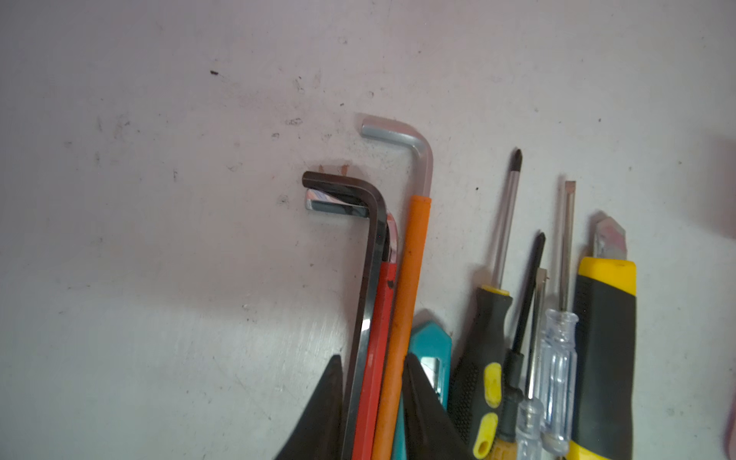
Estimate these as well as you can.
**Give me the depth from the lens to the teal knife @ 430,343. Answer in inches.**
That's 5.5in.

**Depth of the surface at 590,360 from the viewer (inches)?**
The camera is 5.7in from the surface at 590,360.

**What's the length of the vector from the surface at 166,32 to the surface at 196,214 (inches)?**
Best guess: 3.3in.

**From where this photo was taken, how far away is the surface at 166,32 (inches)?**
The depth is 5.0in.

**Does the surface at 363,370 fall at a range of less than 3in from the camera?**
No

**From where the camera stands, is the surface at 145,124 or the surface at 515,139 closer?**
Pretty sure it's the surface at 145,124.

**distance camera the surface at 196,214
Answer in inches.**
That's 5.1in.

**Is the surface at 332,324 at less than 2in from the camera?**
No

